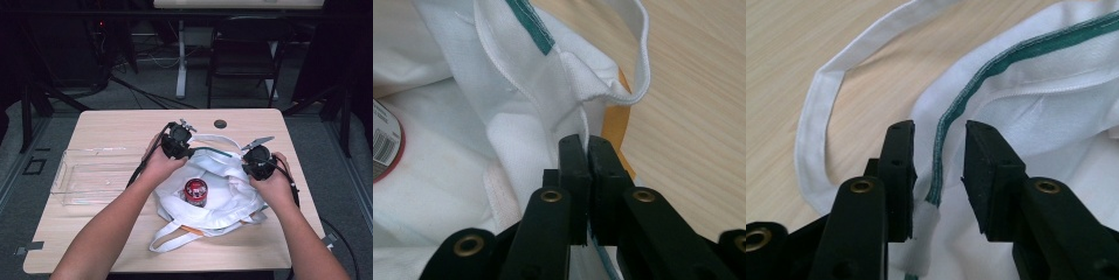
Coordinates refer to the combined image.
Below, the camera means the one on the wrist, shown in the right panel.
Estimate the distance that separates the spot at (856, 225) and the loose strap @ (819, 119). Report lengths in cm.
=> 20.2 centimetres
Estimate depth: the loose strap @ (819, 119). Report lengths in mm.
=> 241 millimetres
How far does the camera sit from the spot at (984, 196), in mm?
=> 87 millimetres
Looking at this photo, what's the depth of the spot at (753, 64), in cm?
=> 26.5 centimetres
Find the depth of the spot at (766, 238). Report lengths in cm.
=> 5.9 centimetres
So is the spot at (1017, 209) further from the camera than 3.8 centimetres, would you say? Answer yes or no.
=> yes
